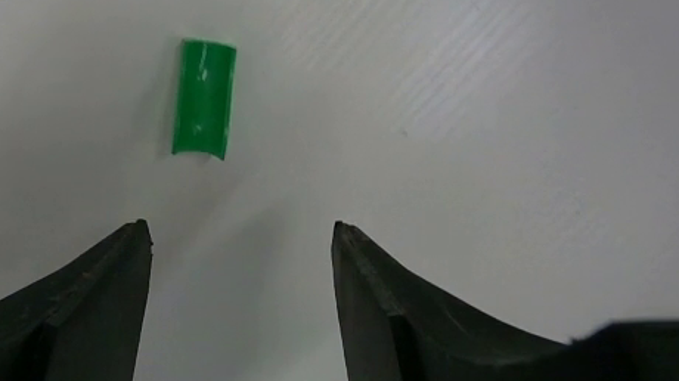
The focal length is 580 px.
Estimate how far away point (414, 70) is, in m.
0.19
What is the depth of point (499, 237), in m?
0.21
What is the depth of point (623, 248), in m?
0.22
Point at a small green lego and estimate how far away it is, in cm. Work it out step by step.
Position in the image: (202, 96)
Endpoints: (199, 150), (209, 40)
Span in pixels = √((209 - 199)² + (150 - 40)²) = 110 px
Actual span ≈ 3.3 cm
Depth = focal length · actual span / span in pixels = 580 · 3.3 / 110 = 17.4 cm
